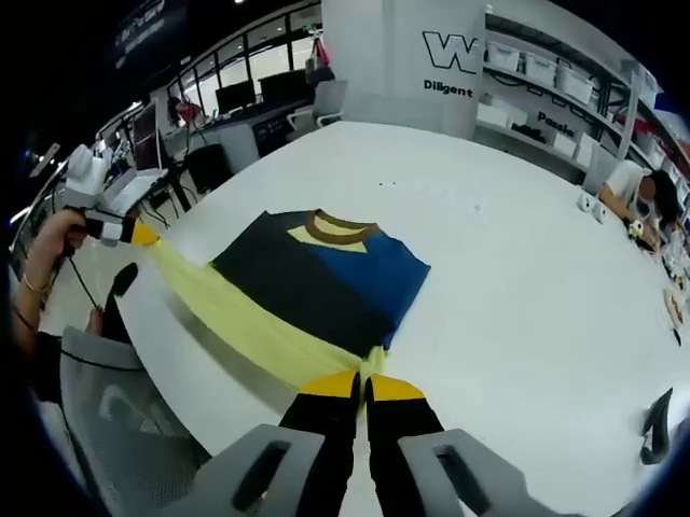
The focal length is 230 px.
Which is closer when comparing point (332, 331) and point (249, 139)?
point (332, 331)

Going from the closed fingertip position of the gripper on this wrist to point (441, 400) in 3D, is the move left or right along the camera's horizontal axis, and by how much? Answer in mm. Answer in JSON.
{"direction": "right", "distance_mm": 83}

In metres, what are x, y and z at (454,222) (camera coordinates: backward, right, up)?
(-0.407, 0.189, 0.092)

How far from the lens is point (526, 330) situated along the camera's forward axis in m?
0.25

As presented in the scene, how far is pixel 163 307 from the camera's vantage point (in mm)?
299

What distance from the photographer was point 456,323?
272 mm

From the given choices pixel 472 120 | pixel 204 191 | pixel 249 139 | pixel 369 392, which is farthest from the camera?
pixel 204 191

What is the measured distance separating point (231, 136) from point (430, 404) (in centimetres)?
253.2

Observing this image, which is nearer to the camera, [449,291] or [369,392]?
[369,392]

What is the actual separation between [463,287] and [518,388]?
168 millimetres

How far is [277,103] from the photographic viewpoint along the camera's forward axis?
77.53 inches

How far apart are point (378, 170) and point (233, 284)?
44.4 centimetres

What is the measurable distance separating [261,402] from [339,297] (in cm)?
16.9

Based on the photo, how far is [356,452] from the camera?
179mm

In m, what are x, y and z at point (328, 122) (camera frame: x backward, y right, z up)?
(-1.765, -0.262, 1.358)

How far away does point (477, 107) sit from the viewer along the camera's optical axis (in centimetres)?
130.7

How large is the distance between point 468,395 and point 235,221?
523 millimetres

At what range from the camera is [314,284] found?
318 millimetres

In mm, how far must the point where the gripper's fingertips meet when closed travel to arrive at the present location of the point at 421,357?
145

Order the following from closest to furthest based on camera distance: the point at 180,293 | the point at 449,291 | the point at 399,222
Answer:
the point at 180,293 → the point at 449,291 → the point at 399,222

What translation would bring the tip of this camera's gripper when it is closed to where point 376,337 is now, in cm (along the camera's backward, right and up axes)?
(-13.2, 1.2, -2.5)

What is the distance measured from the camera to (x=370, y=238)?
0.38m

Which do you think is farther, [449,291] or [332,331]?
[449,291]

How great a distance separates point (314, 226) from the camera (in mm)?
401

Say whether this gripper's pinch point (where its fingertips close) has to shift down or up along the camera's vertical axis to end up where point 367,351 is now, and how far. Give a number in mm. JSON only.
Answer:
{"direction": "down", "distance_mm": 39}

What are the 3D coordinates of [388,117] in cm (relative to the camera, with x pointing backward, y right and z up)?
(-94.6, 15.9, 75.8)

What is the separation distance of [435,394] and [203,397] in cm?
28.7
